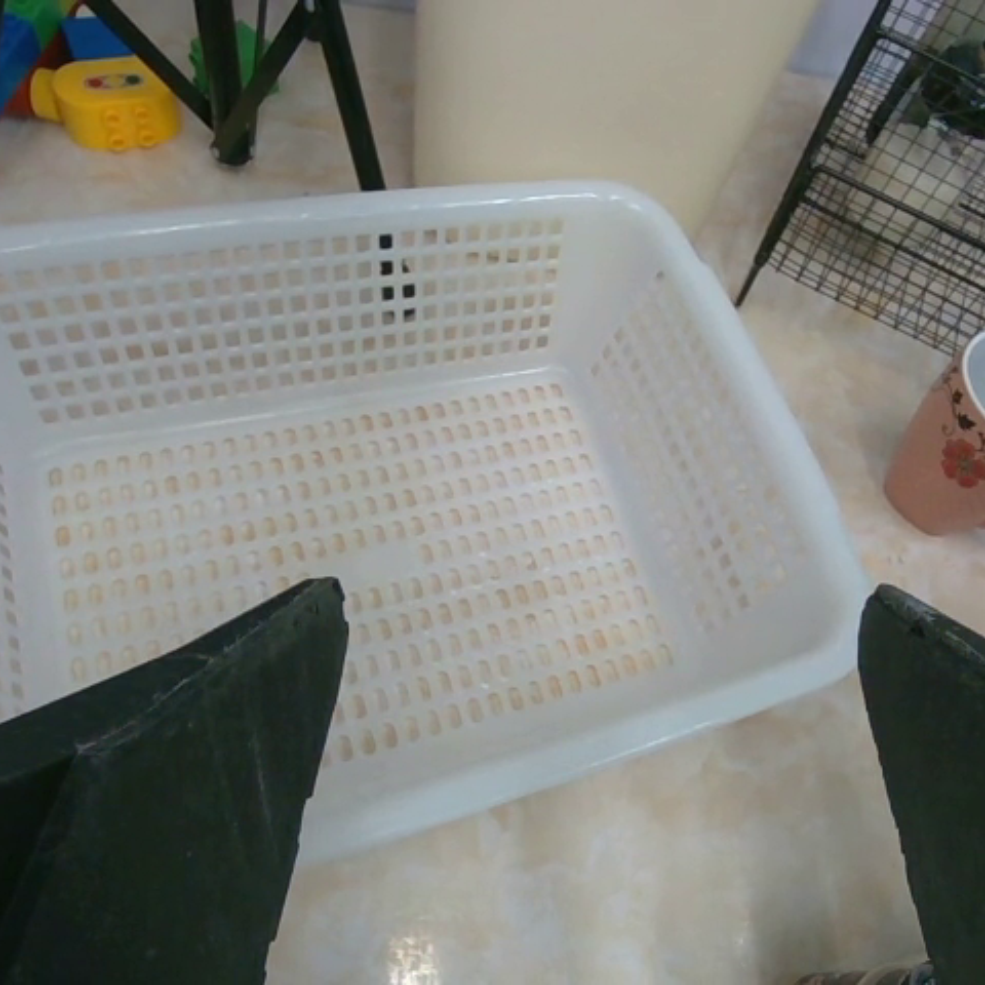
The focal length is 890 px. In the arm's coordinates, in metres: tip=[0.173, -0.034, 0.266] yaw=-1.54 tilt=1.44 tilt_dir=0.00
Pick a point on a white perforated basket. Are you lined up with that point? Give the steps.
White perforated basket: pixel (417, 395)
Going straight down, the gripper lands at: (459, 871)
Offset right in the image ≈ -0.043 m
Offset up in the image ≈ 0.229 m
Image right, in the arm's axes = (cos(yaw), sin(yaw)) = (cos(-1.54), sin(-1.54)) = (0.031, -1.000)
Image up, in the arm's axes = (-sin(yaw), cos(yaw)) = (1.000, 0.031)
Move = offset right · image right + offset up · image up = -0.043 · (0.031, -1.000) + 0.229 · (1.000, 0.031) = (0.228, 0.050) m
Target = tip + move = (0.173, -0.034) + (0.228, 0.050) = (0.401, 0.016) m
Length of the move = √(0.228² + 0.050²) = 0.233 m
Lined up (within 0.02 m)? 0.233 ≥ 0.02, so no
